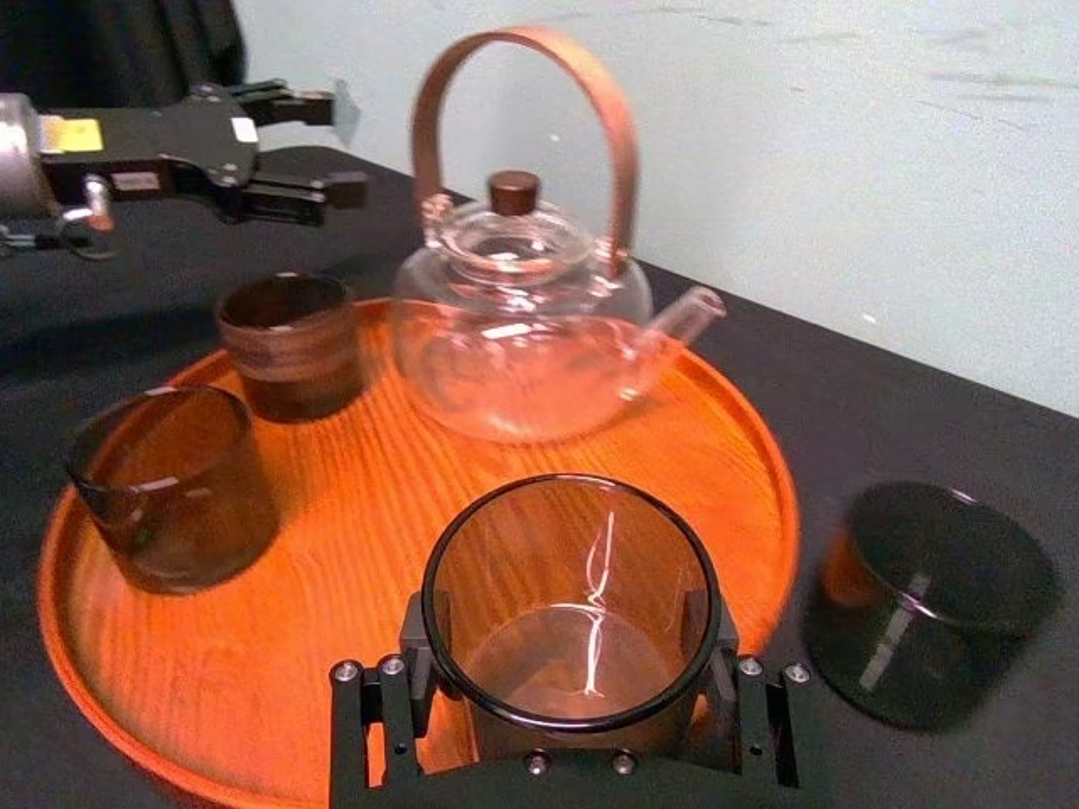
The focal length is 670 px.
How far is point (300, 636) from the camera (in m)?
0.251
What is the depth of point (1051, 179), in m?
0.346
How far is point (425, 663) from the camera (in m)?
0.157
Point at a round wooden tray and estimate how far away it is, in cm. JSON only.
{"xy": [208, 686], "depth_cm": 23.4}
